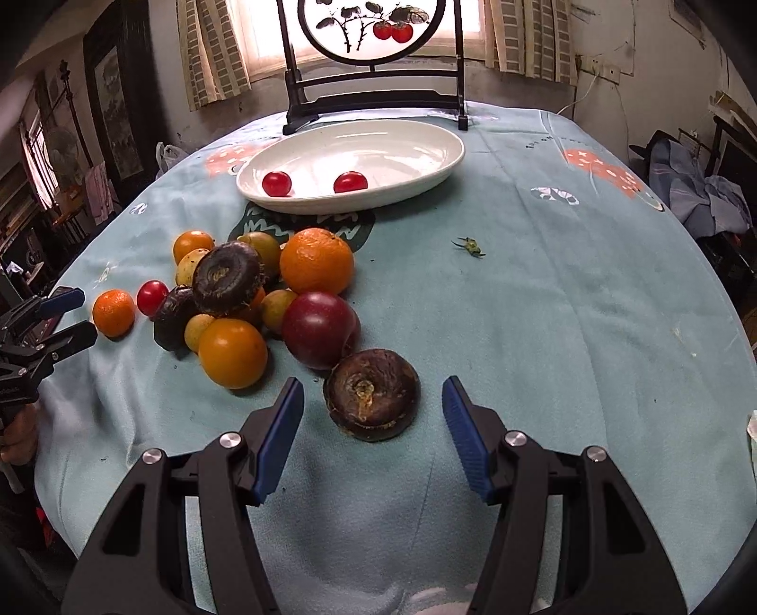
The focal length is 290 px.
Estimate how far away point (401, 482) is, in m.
0.11
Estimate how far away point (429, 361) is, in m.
0.14
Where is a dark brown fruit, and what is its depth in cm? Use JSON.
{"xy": [373, 400], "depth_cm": 11.6}
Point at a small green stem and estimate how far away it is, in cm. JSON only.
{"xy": [469, 246], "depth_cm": 19.6}
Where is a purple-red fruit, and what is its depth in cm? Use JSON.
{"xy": [321, 329], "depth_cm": 13.0}
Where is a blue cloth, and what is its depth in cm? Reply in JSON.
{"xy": [568, 284], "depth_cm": 16.4}
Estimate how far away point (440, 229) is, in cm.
21.7
